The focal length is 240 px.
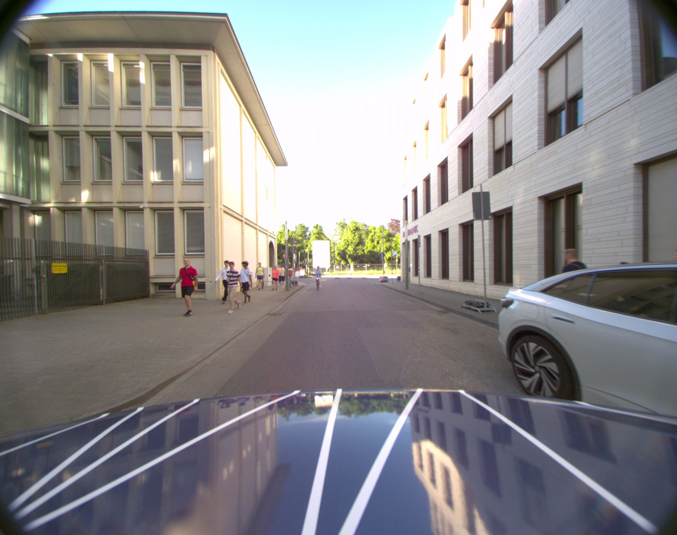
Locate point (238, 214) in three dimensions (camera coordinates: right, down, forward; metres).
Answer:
(-5.64, -3.09, 13.21)

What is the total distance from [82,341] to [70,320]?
240 centimetres

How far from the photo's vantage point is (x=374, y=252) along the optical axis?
54375mm

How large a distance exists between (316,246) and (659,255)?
4021 cm

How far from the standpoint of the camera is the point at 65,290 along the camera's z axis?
7.14 metres

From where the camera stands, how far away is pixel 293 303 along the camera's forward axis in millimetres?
11409

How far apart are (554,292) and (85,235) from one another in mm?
15589

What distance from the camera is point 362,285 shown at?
20737 mm

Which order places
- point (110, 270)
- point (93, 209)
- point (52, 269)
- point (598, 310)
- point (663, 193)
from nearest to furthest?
1. point (598, 310)
2. point (663, 193)
3. point (52, 269)
4. point (110, 270)
5. point (93, 209)

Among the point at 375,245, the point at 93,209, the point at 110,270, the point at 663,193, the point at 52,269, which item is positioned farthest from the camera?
the point at 375,245

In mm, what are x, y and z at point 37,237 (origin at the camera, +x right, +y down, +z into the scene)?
(-13474, -1462, 10601)

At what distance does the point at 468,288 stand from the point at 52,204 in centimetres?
1909

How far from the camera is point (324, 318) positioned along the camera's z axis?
797 cm

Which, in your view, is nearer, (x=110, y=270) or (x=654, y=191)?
(x=654, y=191)

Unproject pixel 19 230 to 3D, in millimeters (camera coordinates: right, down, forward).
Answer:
(-13086, -1632, 9709)

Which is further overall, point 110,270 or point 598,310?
point 110,270

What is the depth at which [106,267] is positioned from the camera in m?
8.48

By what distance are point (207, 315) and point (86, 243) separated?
723 cm

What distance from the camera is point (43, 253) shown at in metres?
6.59

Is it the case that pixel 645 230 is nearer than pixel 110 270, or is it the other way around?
pixel 645 230

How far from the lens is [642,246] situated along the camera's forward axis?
5190 mm

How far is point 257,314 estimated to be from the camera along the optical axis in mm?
8840

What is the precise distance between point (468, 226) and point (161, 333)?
13360mm
